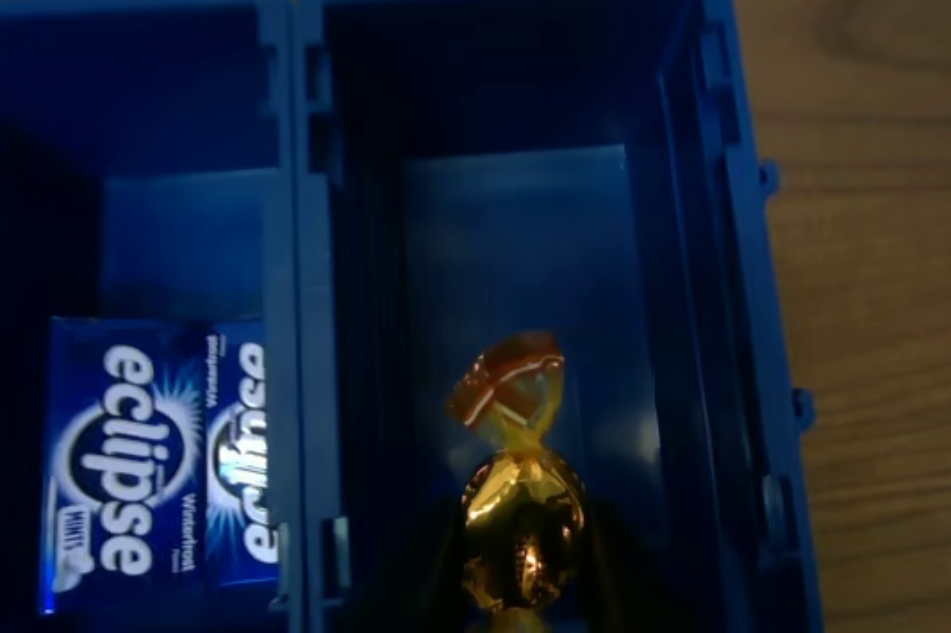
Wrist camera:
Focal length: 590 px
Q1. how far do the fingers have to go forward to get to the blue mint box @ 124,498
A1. approx. 40mm

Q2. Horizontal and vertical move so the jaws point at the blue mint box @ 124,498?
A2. left 112mm; down 44mm

